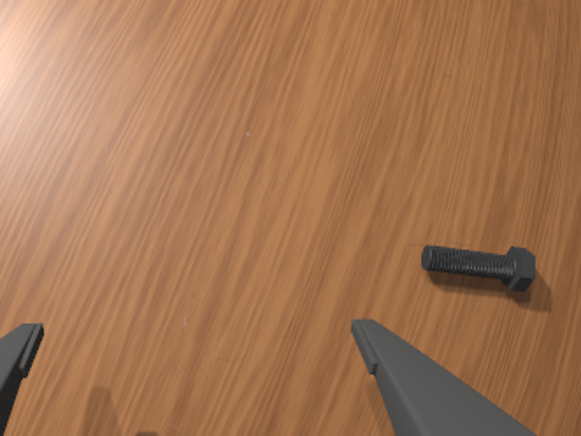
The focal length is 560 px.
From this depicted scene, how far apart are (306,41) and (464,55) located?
75mm

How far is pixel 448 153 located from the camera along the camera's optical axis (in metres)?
0.23

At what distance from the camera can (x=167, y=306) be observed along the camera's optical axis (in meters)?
0.20

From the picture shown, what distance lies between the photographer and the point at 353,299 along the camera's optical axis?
0.694 ft

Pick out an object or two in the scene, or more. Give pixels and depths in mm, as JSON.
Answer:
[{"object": "bolt", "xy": [494, 266], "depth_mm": 212}]

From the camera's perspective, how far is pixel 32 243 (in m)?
0.20

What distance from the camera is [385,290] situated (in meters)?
0.21

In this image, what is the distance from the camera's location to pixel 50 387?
0.18 metres

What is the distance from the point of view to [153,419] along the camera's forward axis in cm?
18.9

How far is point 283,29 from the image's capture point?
0.23 meters

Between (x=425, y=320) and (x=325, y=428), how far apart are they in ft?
0.18

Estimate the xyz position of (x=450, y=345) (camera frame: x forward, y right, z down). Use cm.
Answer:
(21.4, 6.4, 4.9)

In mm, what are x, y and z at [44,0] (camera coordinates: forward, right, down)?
(219, -105, -97)
